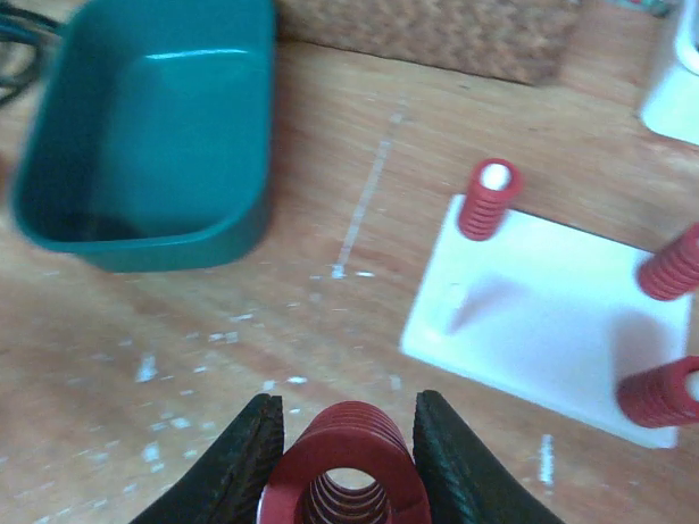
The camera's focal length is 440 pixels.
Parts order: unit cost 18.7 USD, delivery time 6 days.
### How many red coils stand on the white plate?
Three

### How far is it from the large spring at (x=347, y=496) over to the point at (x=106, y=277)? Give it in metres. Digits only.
0.279

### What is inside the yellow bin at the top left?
The bin at the top left is teal, not yellow, and it looks empty.

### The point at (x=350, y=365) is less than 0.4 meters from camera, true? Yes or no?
yes

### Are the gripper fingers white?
No, the gripper fingers are black.

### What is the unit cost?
The unit cost is 18.7 USD.

